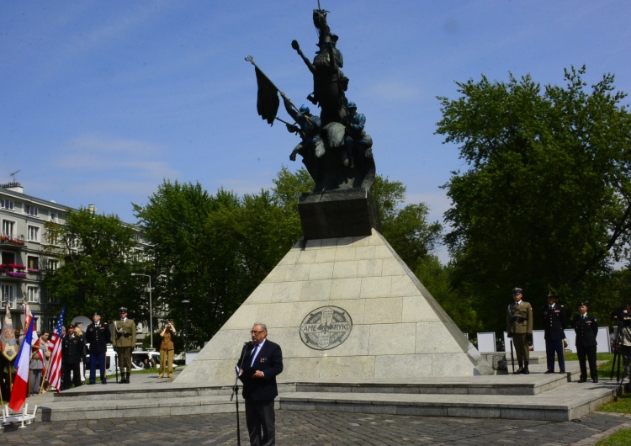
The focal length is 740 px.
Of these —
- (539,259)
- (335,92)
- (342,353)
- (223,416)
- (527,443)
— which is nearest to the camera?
(527,443)

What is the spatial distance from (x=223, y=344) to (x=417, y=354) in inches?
160

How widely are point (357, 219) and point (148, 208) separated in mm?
36371

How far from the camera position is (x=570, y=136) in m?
32.5

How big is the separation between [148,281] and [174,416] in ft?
144

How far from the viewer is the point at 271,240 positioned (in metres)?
45.2

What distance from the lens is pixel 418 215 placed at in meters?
50.9

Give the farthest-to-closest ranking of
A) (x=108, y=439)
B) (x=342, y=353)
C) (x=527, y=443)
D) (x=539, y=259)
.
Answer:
1. (x=539, y=259)
2. (x=342, y=353)
3. (x=108, y=439)
4. (x=527, y=443)

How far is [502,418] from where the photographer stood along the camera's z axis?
32.4ft

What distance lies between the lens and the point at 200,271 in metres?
48.5

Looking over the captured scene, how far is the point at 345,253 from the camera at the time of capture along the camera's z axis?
1689 cm

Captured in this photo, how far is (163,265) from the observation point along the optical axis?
5047cm

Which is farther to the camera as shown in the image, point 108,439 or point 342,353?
point 342,353

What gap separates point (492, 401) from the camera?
10219 millimetres

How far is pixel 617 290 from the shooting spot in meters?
37.2

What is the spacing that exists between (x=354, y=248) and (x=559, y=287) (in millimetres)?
18581

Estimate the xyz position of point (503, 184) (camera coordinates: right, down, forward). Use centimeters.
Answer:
(852, -173, 3331)

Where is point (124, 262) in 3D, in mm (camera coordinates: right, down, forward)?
(-14662, 3061, 56344)

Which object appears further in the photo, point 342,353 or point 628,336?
point 342,353

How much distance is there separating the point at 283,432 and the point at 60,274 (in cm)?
4877

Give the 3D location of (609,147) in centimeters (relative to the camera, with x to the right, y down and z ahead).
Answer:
(1261, -323, 3155)

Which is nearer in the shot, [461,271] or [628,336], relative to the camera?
[628,336]

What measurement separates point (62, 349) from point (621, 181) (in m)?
24.7
